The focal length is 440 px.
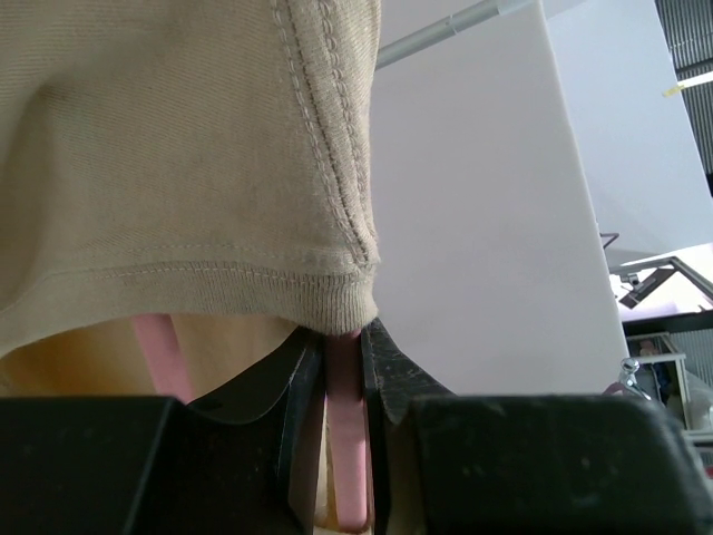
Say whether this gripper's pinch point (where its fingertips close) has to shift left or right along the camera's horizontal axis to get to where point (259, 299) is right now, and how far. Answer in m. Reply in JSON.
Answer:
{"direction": "left", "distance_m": 0.021}

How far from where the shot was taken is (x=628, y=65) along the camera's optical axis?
1620 mm

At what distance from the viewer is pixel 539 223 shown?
0.669m

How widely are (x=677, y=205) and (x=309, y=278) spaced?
2034 millimetres

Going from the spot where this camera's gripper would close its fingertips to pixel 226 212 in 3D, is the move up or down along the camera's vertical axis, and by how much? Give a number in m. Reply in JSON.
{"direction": "up", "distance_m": 0.034}

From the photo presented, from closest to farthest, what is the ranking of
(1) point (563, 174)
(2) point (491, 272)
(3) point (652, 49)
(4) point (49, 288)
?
(4) point (49, 288) → (1) point (563, 174) → (2) point (491, 272) → (3) point (652, 49)

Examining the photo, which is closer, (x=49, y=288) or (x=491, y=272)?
(x=49, y=288)

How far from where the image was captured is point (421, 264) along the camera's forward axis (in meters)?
0.745

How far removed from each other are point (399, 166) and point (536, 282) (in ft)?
0.946

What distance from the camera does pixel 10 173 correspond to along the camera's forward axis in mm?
154

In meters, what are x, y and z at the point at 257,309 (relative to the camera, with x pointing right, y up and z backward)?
(-0.028, -0.010, -0.119)

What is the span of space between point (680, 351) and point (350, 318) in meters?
3.955

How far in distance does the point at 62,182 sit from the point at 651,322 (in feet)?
12.842

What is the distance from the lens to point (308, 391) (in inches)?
3.71

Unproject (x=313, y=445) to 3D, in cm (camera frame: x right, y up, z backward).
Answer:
(-1.1, -4.1, -10.3)

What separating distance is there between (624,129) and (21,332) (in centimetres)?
198.7

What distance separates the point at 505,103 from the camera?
638mm

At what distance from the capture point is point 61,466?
31 mm

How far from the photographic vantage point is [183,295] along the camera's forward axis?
129 mm

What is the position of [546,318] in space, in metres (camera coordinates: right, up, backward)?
(0.303, -0.072, -0.705)

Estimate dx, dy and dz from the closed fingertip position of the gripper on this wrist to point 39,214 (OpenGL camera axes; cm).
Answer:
(-11.0, 3.8, -0.6)

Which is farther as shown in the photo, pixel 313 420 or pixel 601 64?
pixel 601 64

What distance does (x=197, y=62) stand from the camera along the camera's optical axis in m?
0.120

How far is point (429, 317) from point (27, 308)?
66.5 centimetres

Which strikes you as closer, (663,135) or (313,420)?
(313,420)

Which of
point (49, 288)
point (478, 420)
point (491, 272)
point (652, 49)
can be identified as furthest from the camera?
point (652, 49)

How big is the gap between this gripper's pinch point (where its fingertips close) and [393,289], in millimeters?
627
